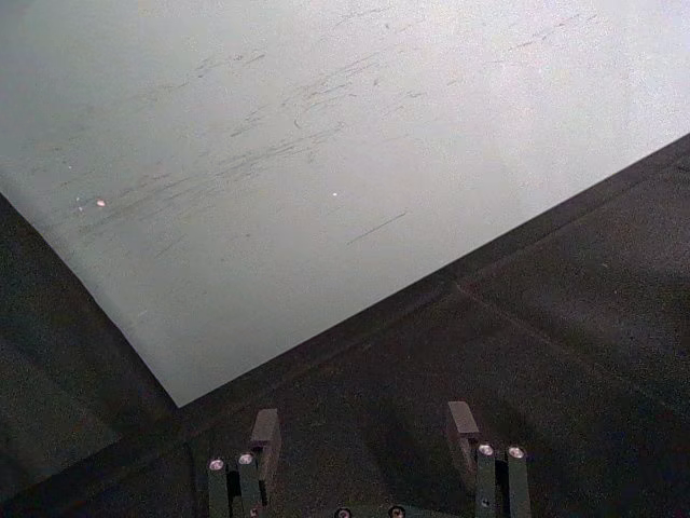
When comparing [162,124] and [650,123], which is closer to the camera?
[162,124]

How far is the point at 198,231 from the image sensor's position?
0.654 m

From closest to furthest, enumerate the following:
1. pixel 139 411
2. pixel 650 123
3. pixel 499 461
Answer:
1. pixel 499 461
2. pixel 139 411
3. pixel 650 123

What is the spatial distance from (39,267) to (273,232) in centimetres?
32.0

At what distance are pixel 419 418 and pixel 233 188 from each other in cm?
46.9

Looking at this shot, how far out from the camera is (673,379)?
0.886ft

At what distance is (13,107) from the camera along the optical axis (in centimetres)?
53.3

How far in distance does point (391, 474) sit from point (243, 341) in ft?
1.651

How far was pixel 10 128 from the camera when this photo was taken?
21.22 inches

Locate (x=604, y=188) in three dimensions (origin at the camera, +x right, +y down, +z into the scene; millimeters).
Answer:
(294, -73, 481)

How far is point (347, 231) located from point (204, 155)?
0.860 feet

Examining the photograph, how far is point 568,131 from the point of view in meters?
0.830

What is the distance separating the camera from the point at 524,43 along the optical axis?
745 mm

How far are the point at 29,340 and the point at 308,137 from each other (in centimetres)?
47.1

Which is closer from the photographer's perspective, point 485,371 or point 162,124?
point 485,371

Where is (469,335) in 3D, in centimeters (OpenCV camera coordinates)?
(10.4, 7.0, 35.8)

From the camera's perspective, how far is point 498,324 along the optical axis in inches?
14.05

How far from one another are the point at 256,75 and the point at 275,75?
2.8cm

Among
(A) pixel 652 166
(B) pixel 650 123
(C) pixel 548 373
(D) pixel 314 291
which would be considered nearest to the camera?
(C) pixel 548 373

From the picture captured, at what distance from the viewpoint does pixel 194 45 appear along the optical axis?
58.0cm

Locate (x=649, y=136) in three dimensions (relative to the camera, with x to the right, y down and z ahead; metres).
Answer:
(0.651, -0.250, 0.904)

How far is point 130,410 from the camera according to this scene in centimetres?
62.3

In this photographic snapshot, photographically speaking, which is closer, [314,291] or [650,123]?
[314,291]
